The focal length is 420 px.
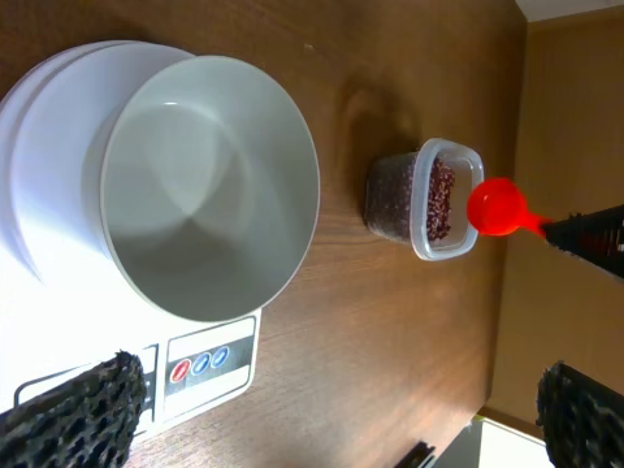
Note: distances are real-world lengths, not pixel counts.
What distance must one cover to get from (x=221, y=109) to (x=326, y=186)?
170mm

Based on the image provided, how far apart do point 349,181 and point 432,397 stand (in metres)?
0.406

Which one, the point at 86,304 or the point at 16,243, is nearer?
the point at 16,243

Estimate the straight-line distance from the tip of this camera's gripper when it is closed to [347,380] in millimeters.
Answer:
371

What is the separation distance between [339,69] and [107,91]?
0.765ft

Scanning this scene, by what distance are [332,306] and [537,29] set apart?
775 mm

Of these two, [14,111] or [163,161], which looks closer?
[14,111]

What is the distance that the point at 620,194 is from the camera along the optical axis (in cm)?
72.4

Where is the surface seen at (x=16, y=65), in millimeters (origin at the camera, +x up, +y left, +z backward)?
(77, 135, -205)

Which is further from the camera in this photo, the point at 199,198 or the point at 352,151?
the point at 352,151

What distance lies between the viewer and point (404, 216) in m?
0.391

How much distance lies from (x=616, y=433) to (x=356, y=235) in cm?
36.2

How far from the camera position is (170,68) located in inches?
6.67

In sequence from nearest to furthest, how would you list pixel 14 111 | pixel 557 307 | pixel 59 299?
1. pixel 14 111
2. pixel 59 299
3. pixel 557 307

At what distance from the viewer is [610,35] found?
2.412 feet

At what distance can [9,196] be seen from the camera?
0.177 m

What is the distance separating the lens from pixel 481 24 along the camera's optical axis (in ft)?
2.057

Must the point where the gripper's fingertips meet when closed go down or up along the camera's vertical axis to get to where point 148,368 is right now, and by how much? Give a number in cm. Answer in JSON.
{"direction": "down", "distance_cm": 4.3}

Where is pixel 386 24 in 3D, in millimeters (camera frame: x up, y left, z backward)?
(217, -77, -429)

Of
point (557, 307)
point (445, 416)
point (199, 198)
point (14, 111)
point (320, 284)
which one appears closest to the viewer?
point (14, 111)

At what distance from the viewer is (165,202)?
8.71 inches

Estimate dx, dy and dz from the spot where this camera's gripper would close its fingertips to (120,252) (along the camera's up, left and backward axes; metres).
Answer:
(0.025, 0.096, -0.110)

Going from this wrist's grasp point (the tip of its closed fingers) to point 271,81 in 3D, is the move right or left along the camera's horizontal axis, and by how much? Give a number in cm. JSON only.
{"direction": "left", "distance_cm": 2.7}

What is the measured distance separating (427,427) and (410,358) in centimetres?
15.4

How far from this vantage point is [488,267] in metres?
0.778

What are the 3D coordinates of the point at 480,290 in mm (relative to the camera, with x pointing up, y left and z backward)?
(-105, -313, -758)

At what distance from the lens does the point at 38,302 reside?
0.199 meters
